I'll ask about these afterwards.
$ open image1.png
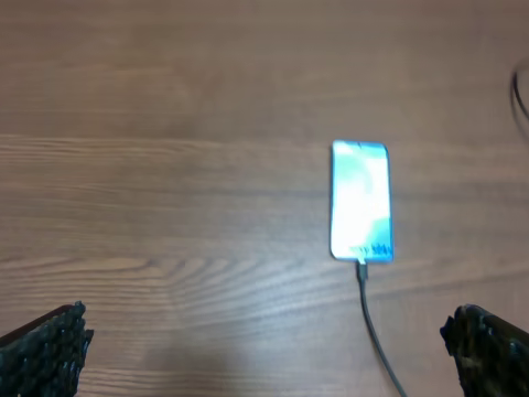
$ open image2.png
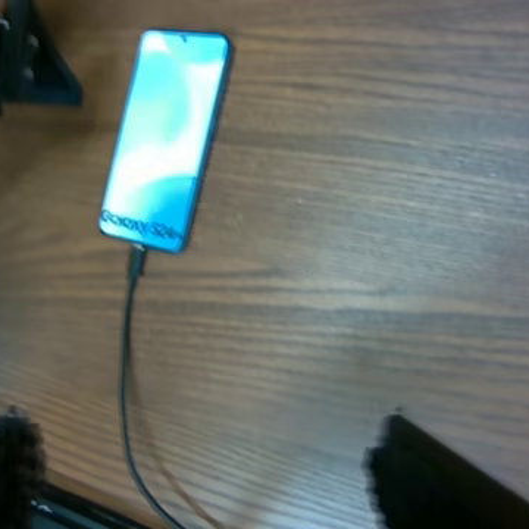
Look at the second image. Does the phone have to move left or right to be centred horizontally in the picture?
Right.
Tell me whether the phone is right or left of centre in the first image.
Right.
